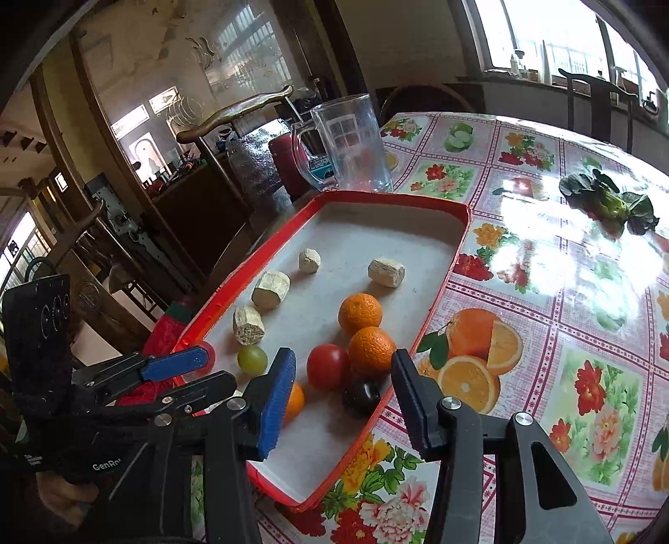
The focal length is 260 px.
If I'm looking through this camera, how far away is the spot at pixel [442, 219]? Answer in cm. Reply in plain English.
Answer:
Measured from the camera, the spot at pixel [442, 219] is 26.0 centimetres away.
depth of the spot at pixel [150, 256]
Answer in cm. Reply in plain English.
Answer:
In this image, the depth of the spot at pixel [150, 256] is roughly 94.3 centimetres.
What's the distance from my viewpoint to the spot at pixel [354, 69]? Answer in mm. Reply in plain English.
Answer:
The estimated depth of the spot at pixel [354, 69] from the camera is 1256 millimetres.
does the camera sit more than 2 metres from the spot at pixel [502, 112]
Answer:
no
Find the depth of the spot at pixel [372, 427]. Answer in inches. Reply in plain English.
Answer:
The spot at pixel [372, 427] sits 5.2 inches from the camera.
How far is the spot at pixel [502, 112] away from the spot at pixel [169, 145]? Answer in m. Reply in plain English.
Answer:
The Euclidean distance from the spot at pixel [502, 112] to the spot at pixel [169, 145] measures 4.987 metres.
